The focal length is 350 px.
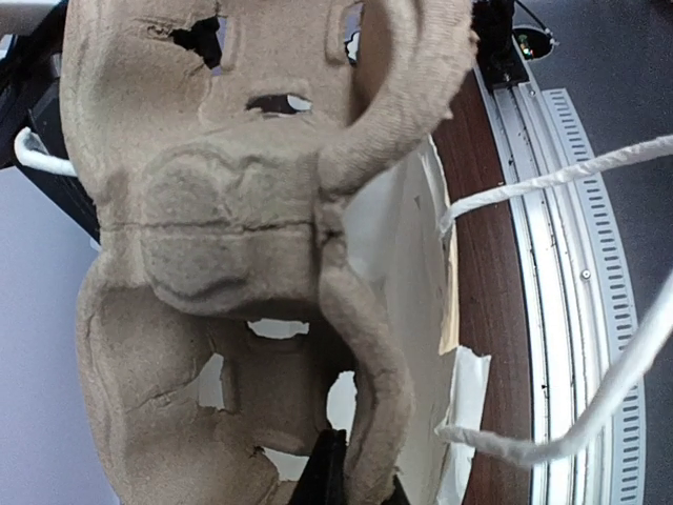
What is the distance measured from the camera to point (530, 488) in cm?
28.2

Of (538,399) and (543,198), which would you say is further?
(543,198)

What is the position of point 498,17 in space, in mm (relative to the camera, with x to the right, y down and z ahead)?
(219, -350, 389)

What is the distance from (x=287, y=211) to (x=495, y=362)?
1.148 ft

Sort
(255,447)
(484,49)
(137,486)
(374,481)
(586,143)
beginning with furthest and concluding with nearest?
(484,49), (586,143), (255,447), (137,486), (374,481)

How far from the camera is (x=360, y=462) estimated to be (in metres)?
0.062

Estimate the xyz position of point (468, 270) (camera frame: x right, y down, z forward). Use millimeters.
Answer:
(142, 9, 393)

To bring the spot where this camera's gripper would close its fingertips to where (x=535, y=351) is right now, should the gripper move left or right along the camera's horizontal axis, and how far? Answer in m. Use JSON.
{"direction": "right", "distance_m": 0.201}

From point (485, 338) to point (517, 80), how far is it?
0.377 meters

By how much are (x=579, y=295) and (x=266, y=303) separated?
374mm

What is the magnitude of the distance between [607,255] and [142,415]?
0.431m

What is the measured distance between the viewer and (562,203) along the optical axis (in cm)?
36.6

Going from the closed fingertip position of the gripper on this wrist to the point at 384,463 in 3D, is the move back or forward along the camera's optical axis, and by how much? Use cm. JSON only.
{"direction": "back", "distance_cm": 3.1}

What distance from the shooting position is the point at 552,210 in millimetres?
369

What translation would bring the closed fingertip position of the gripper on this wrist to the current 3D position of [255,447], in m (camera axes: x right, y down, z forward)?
(-0.033, 0.012, 0.018)

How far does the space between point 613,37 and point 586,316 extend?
47.9 centimetres

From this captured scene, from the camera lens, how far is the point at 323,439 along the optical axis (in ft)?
0.277

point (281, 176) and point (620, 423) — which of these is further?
point (620, 423)

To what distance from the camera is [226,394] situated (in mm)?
112

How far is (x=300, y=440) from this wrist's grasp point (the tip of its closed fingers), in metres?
0.019

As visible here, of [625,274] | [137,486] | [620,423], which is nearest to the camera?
[137,486]

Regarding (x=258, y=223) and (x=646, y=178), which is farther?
(x=646, y=178)

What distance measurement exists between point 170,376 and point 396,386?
0.242 feet

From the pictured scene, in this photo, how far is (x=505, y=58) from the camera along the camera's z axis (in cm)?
45.5

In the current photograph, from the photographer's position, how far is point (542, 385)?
31.6 centimetres

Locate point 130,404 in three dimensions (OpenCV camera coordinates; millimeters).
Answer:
(-62, 41, 84)

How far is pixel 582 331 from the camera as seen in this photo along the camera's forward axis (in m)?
0.315
